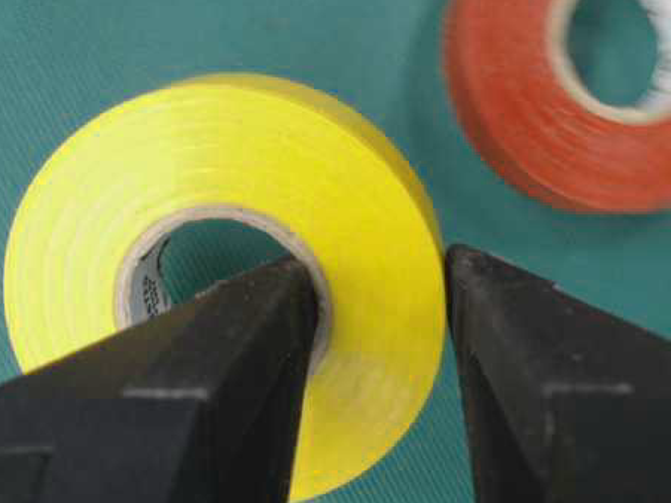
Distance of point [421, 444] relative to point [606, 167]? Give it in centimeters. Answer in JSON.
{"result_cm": 7.3}
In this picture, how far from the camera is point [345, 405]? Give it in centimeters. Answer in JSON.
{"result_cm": 15.1}
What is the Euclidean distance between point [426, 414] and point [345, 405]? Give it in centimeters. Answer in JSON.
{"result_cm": 6.7}
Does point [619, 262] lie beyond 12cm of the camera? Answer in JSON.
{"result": true}
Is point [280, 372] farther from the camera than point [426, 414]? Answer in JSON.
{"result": false}
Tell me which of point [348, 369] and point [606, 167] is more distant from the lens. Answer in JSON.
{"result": "point [606, 167]"}
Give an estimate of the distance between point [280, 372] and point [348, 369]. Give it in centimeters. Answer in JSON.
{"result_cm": 1.9}
